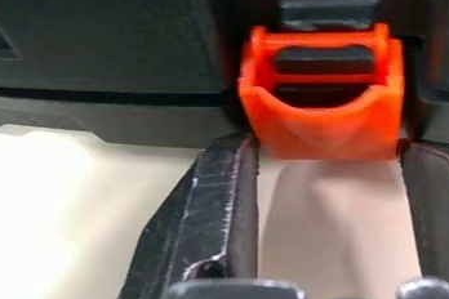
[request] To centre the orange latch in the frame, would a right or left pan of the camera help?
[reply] Right.
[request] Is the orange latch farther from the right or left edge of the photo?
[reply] Left.
